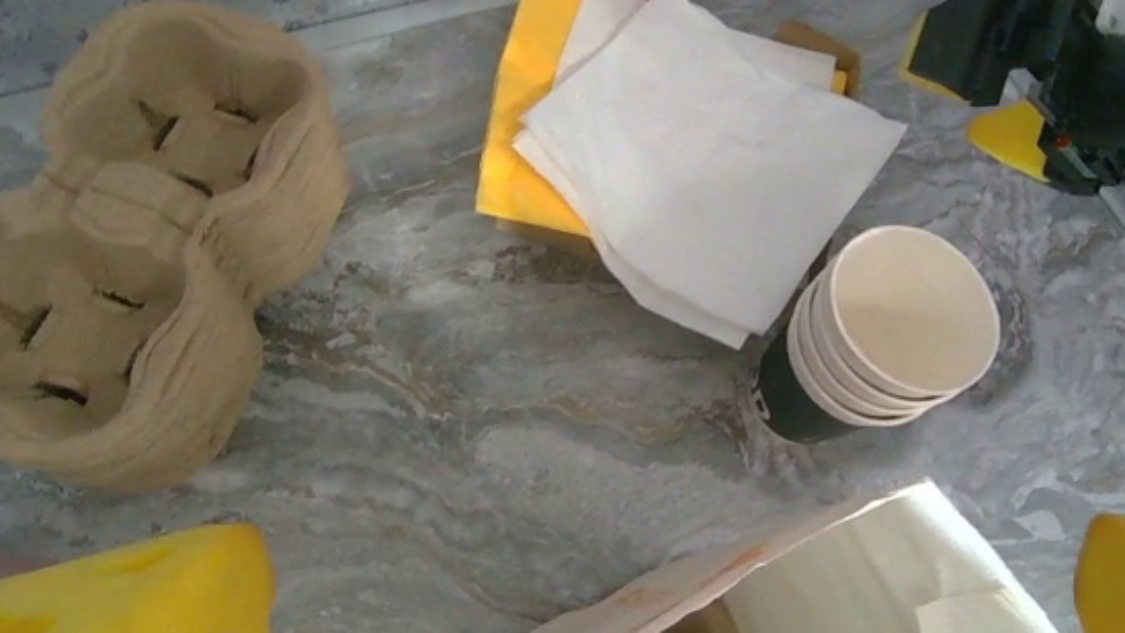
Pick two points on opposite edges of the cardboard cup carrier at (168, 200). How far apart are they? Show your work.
Real size ≈ 21.8 cm
Opposite edges: (34, 469), (259, 20)
Apparent size = √((259 - 34)² + (469 - 20)²) = 502 px
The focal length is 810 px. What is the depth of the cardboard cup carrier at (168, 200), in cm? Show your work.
Depth = focal length · real size / apparent size = 810 · 21.8 / 502 = 35.2 cm
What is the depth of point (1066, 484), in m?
0.546
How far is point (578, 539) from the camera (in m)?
0.456
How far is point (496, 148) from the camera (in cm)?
45.9
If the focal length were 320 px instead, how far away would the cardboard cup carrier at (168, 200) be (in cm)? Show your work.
Depth = focal length · real size / apparent size = 320 · 21.8 / 502 = 13.9 cm
